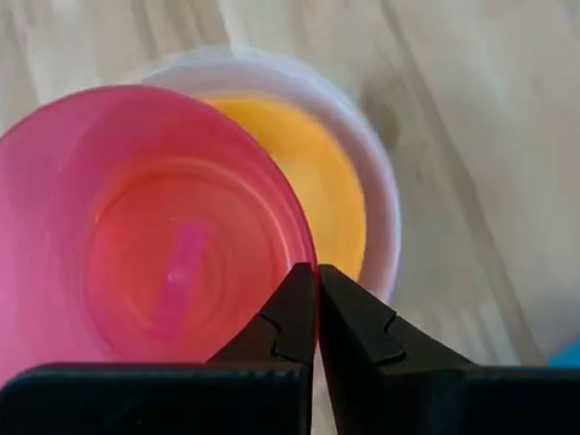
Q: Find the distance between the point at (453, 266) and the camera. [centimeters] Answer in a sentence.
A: Measured from the camera, the point at (453, 266) is 21.9 cm away.
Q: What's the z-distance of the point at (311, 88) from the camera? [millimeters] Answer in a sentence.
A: Relative to the camera, the point at (311, 88) sits at a depth of 173 mm.
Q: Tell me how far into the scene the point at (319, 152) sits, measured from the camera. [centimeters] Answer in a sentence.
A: The depth of the point at (319, 152) is 17.9 cm.
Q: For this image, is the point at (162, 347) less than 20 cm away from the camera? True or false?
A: True
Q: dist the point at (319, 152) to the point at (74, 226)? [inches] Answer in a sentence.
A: The 3D distance between the point at (319, 152) and the point at (74, 226) comes to 4.1 in.
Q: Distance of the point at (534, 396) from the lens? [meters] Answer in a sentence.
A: From the viewpoint of this photo, the point at (534, 396) is 0.035 m away.
